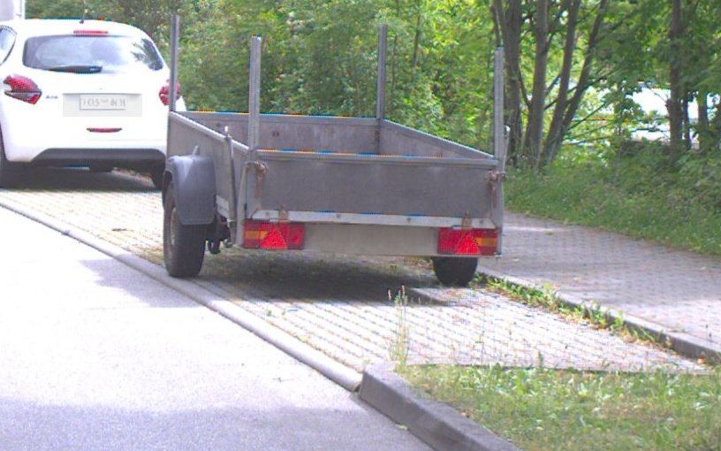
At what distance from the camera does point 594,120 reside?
1182 inches

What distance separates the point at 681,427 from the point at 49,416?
2.57 m

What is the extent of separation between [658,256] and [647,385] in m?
7.22

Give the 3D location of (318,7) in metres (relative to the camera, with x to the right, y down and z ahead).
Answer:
(-0.48, -2.44, 34.17)

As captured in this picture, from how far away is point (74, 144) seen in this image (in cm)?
2589

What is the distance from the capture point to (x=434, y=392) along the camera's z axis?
1235 centimetres

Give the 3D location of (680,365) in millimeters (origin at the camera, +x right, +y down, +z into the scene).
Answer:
(1546, 671, 14753)

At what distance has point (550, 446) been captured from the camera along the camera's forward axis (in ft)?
36.1

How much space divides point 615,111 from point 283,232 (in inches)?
617

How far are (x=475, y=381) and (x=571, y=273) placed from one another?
21.3 feet

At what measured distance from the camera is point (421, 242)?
1718 centimetres

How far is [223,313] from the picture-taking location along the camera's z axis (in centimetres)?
1656

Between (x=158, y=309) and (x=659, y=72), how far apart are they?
34.8 ft

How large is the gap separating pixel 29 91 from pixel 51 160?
66 centimetres

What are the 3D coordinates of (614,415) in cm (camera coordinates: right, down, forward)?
(100, 74, 1202)

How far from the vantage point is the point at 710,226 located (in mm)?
21769

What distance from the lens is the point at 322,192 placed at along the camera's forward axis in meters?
16.9

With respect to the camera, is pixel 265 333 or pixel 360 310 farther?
pixel 360 310

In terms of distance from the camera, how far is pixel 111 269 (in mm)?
19284
